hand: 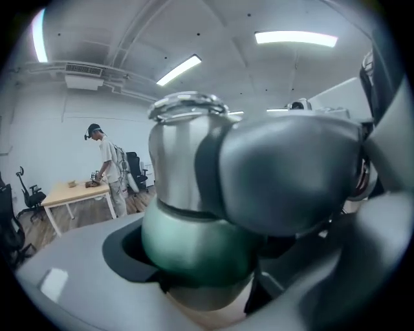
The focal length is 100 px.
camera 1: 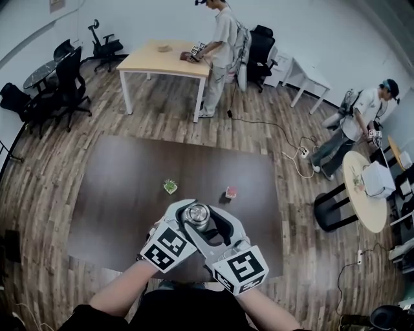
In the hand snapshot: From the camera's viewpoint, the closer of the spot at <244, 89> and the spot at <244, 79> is the spot at <244, 79>.
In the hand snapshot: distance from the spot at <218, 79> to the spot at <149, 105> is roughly 2.64 meters
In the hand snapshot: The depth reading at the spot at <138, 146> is 2.85 meters.
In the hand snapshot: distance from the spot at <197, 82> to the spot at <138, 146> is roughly 3.13 meters
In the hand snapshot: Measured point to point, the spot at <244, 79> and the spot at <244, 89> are 0.76 meters apart.
